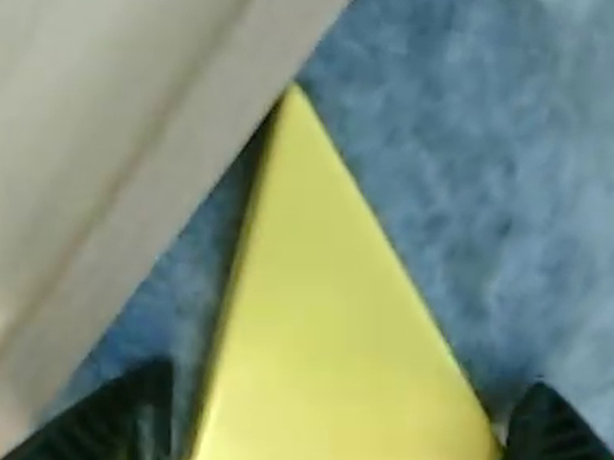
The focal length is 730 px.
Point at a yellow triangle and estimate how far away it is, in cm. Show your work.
Location: (342, 418)
Opposite edges: (213, 359), (490, 431)
Apparent size = √((490 − 213)² + (431 − 359)²) = 286 px
Actual size ≈ 4.4 cm
Depth = focal length × actual size ÷ apparent size = 730 × 4.4 ÷ 286 = 11.2 cm
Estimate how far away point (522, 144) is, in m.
0.106
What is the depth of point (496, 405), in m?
0.120
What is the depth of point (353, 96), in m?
0.103
